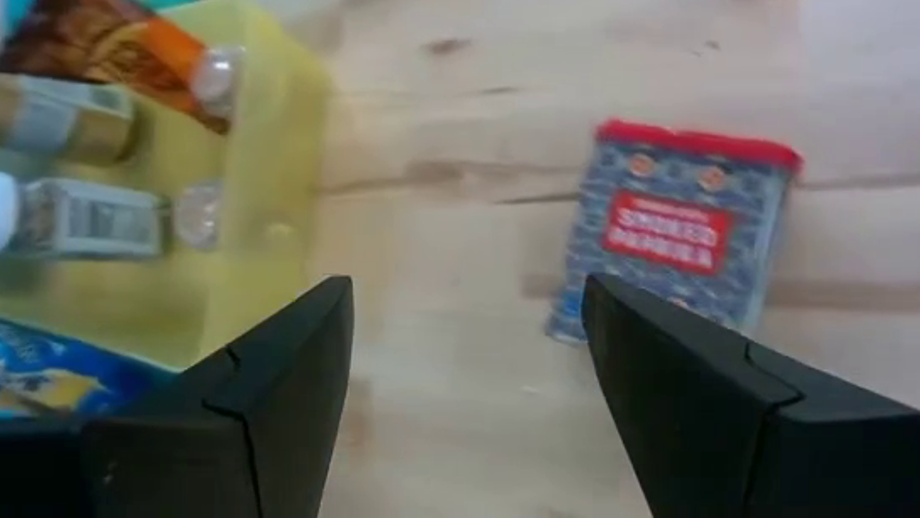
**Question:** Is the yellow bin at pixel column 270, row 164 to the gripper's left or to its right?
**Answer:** left

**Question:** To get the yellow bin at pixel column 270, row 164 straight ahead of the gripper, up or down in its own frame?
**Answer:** down

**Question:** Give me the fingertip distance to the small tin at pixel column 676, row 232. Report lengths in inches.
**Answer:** 4.0

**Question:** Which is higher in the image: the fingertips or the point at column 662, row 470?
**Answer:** the fingertips

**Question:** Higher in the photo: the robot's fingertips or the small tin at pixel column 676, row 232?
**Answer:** the small tin at pixel column 676, row 232

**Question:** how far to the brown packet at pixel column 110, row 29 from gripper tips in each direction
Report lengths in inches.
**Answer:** 6.7 to the left, 1.7 up, 7.6 forward

